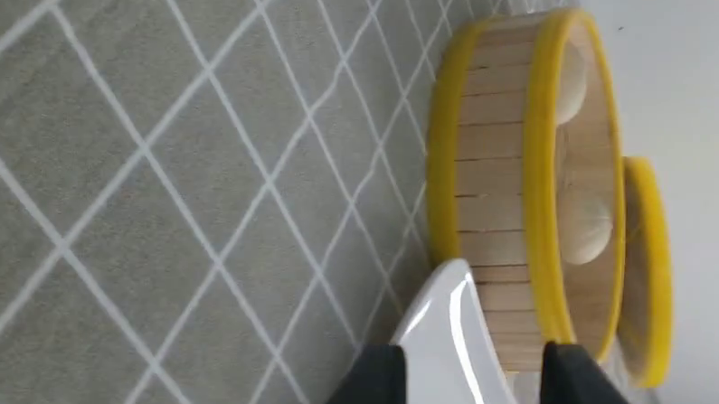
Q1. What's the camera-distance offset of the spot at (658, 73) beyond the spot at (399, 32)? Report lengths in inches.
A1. It's 15.4 inches deeper.

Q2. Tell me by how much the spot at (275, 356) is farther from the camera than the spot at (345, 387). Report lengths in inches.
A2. 7.9 inches farther.

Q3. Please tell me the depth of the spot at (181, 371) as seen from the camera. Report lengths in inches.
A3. About 10.0 inches from the camera.

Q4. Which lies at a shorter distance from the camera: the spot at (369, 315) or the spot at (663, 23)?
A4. The spot at (369, 315) is nearer the lens.

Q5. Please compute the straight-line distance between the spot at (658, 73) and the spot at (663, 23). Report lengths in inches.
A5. roughly 2.1 inches

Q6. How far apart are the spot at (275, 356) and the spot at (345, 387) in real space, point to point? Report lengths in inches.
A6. Looks like 8.1 inches.

